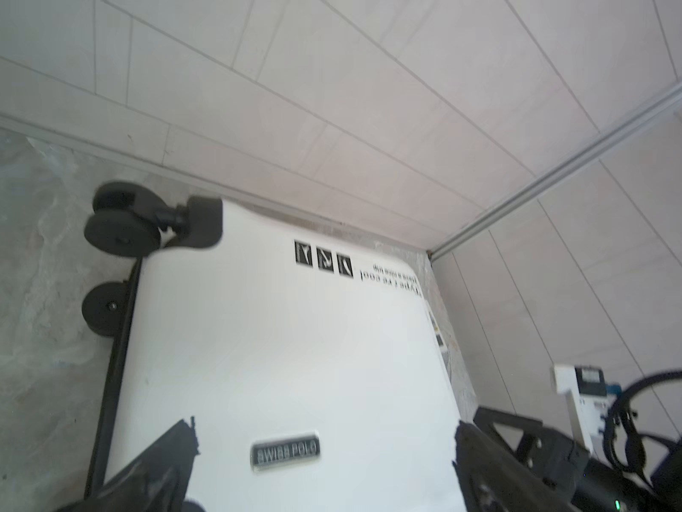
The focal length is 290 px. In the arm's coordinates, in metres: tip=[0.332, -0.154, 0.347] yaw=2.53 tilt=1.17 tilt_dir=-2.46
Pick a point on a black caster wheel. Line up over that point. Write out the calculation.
Black caster wheel: at (104, 303)
Going straight down, the gripper lands at: (209, 465)
Offset right in the image ≈ -0.109 m
Offset up in the image ≈ 0.155 m
Image right, in the arm's axes = (cos(yaw), sin(yaw)) = (cos(2.53), sin(2.53)) = (-0.819, 0.574)
Image up, in the arm's axes = (-sin(yaw), cos(yaw)) = (-0.574, -0.819)
Move = offset right × image right + offset up × image up = -0.109 × (-0.819, 0.574) + 0.155 × (-0.574, -0.819) = (0.000, -0.190) m
New position = tip + move = (0.332, -0.154) + (0.000, -0.190) = (0.332, -0.344) m
Distance to move = √(0.000² + (-0.190)²) = 0.190 m
Lined up before the move (within 0.02 m)? 0.190 ≥ 0.02, so no
